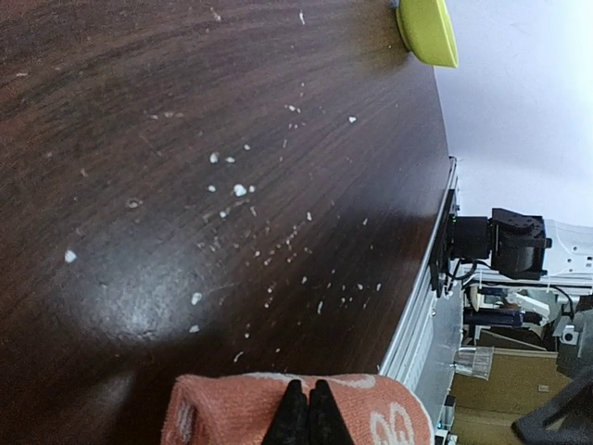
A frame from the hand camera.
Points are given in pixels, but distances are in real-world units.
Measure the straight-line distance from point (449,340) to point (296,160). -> 56.7 cm
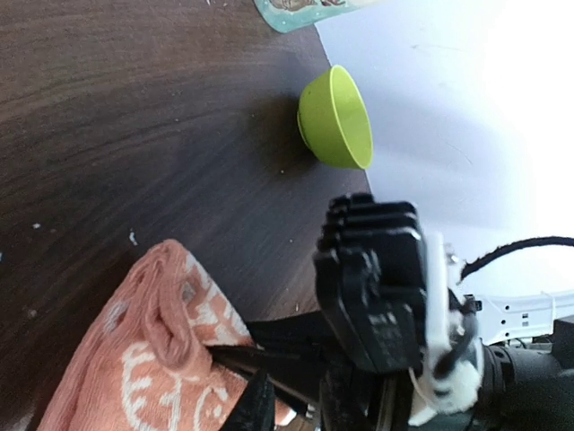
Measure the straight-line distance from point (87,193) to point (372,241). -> 12.3 cm
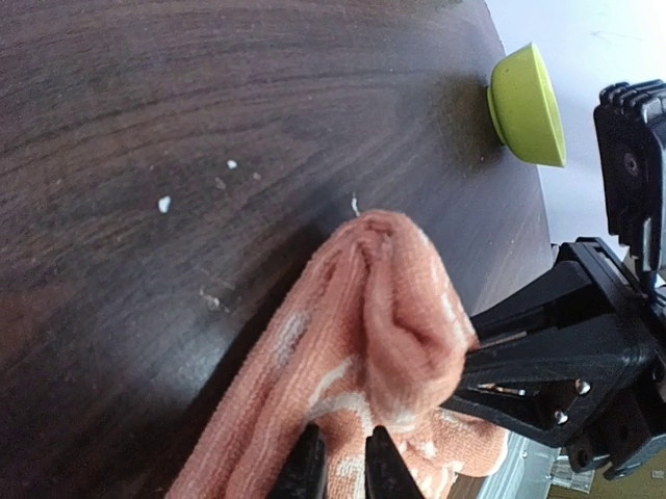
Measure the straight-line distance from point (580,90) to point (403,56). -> 38.6 cm
